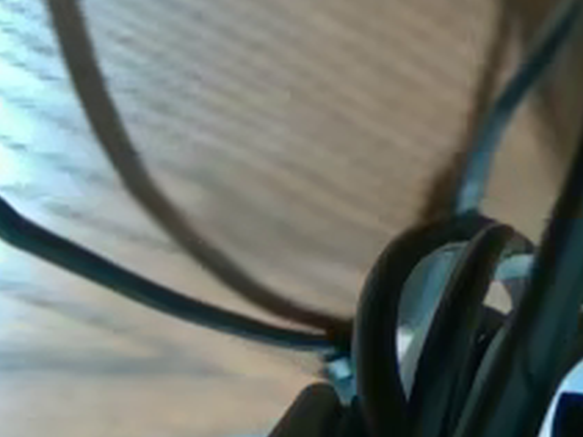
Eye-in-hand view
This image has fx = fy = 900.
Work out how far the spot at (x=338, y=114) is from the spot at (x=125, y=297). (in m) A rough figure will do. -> Approximately 0.06 meters
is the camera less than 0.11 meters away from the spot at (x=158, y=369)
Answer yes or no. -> No
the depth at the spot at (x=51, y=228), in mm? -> Approximately 180 millimeters
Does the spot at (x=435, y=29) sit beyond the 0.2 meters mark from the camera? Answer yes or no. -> No
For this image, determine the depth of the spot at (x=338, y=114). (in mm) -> Approximately 175 millimeters
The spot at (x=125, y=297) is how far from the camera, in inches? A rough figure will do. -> Approximately 8 inches
